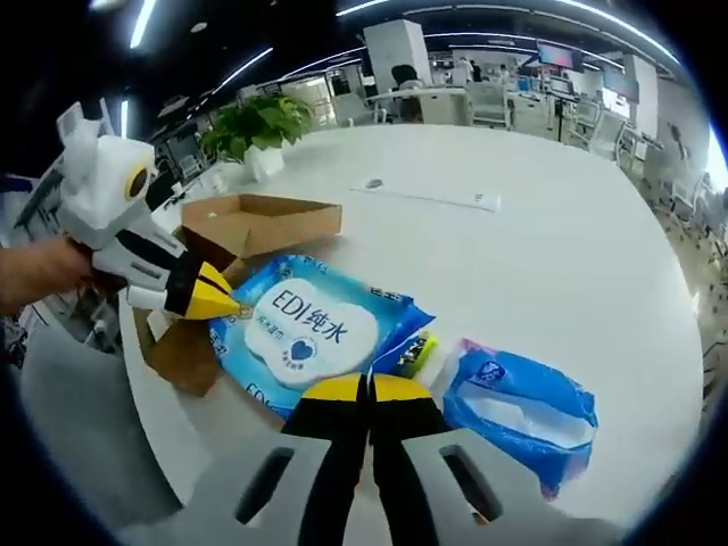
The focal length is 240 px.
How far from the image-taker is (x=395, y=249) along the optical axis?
313 mm

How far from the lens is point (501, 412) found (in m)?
0.103

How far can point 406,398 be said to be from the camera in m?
0.086

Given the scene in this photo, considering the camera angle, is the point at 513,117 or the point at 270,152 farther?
the point at 513,117

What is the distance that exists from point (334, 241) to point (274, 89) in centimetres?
679.6

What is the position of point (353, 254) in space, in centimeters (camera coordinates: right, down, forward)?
(-1.5, -2.0, 32.5)

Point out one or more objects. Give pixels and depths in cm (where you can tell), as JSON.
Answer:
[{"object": "open brown cardboard shoe box", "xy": [256, 222]}, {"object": "pack", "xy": [306, 330], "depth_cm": 14.8}, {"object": "potted plant", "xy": [256, 120], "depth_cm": 54.7}]

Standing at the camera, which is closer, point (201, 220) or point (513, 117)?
point (201, 220)

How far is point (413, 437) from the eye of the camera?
6.2 centimetres

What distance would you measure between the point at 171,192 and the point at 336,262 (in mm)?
2704

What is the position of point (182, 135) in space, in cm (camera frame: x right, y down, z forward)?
(-473.1, -347.1, 414.7)

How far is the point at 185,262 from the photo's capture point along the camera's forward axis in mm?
155

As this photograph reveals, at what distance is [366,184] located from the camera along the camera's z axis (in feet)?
1.569

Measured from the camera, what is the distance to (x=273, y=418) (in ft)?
0.594

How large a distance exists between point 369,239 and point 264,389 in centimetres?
25.4

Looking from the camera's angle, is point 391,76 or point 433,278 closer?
point 433,278

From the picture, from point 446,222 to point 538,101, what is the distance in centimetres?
276.7

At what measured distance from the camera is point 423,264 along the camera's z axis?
28.3 centimetres
